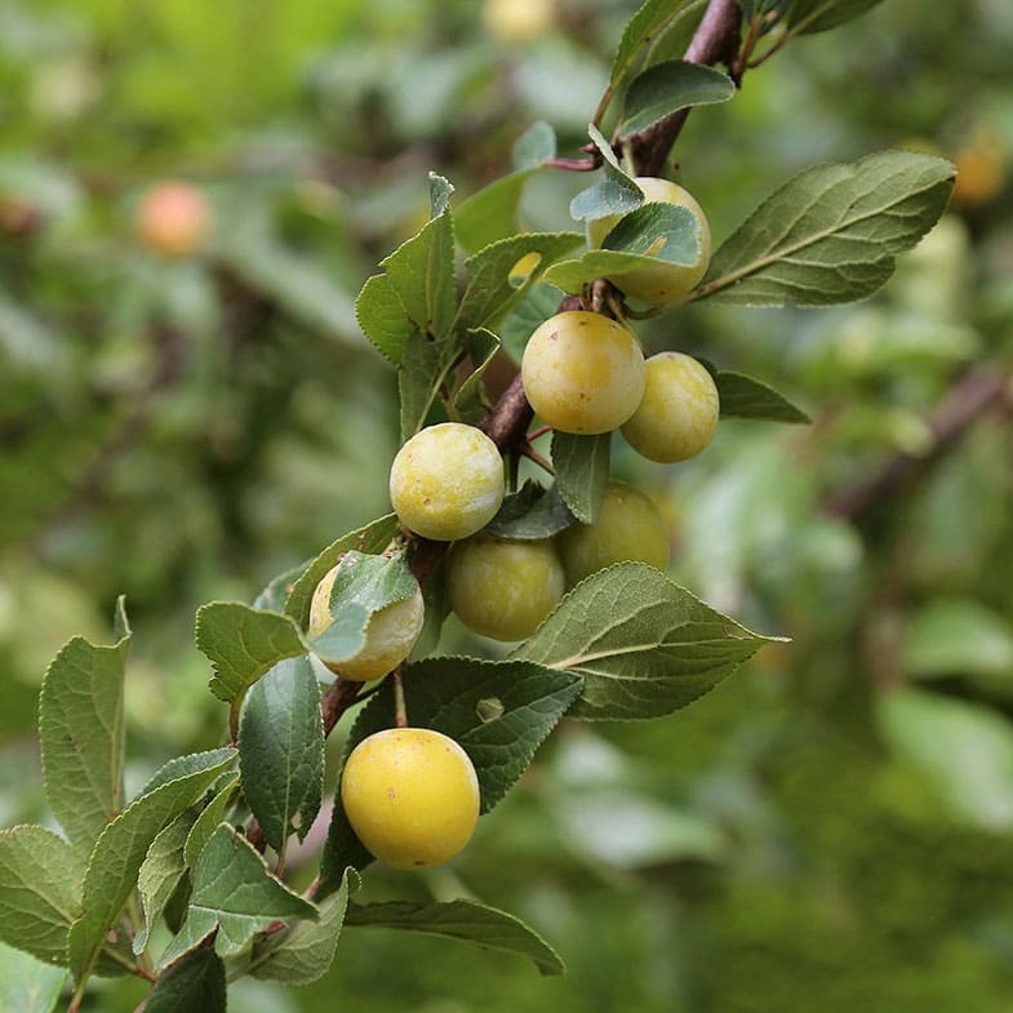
Longest side of the cluster of plums — how long in cm? No need to be exact. Number only.
Answer:
14
Tell me the width of the ripening plum at (411, 796) in the real world. Give it in cm. No need to be exact. Number only.
Answer:
3
Range to the ripening plum at (411, 796) in cm? No need to be exact. Number only.
Answer:
39
Determine whether the green leaf at (638, 643) is wider than 2 centimeters. Write 1 for yes and 0 for no.
Answer:
1
